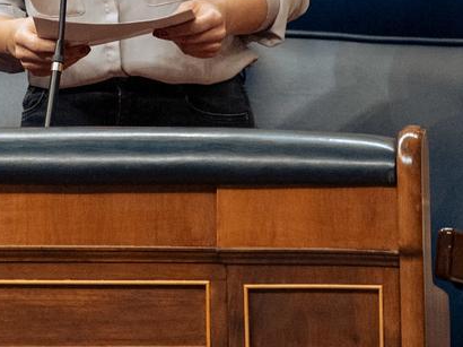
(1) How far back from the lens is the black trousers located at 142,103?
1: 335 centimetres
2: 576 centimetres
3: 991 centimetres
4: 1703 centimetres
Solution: 1
